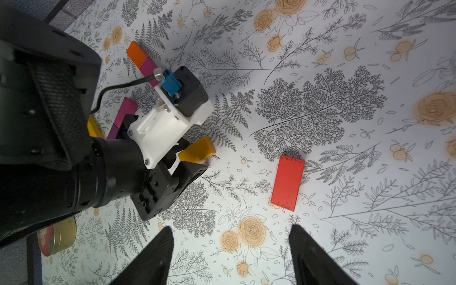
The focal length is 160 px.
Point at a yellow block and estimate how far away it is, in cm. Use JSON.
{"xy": [200, 149], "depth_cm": 25.3}
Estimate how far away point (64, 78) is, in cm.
8.7
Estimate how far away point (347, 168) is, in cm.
18.7
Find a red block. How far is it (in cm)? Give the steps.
Location: (288, 176)
Edges: (282, 207), (292, 158)
Size in pixels = √((292 - 282)² + (207 - 158)²) = 50 px
Actual size ≈ 5.9 cm
Distance = focal length · actual size / size in pixels = 160 · 5.9 / 50 = 18.9 cm
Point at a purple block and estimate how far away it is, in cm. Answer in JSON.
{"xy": [149, 65], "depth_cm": 30.6}
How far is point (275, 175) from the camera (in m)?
0.219
